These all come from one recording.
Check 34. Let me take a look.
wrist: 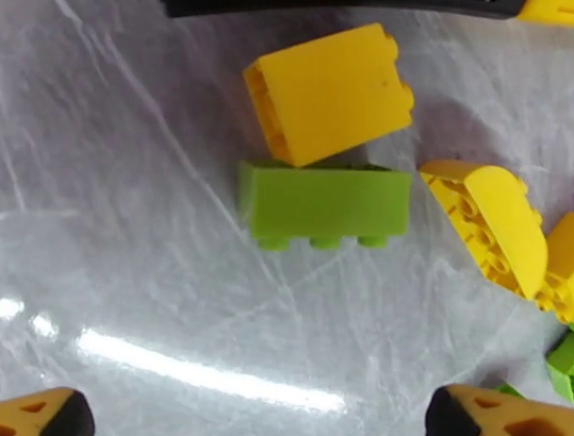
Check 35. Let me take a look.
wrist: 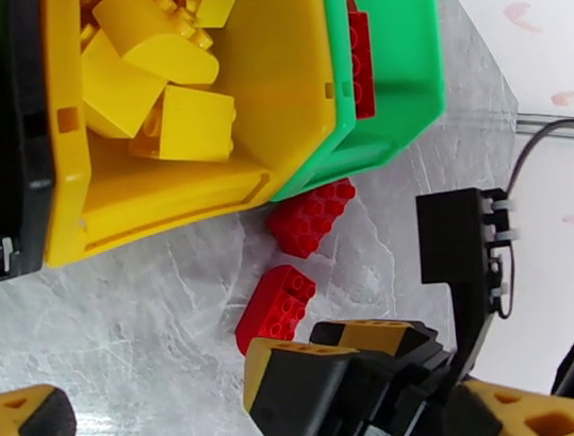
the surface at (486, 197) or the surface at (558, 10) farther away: the surface at (558, 10)
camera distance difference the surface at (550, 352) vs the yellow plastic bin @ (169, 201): 44.8 centimeters
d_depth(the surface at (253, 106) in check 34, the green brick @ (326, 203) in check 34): 2.1 centimeters
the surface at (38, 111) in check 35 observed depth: 10.4 centimeters
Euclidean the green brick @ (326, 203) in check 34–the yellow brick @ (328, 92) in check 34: 3.1 centimeters
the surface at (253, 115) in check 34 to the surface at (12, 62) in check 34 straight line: 8.7 centimeters
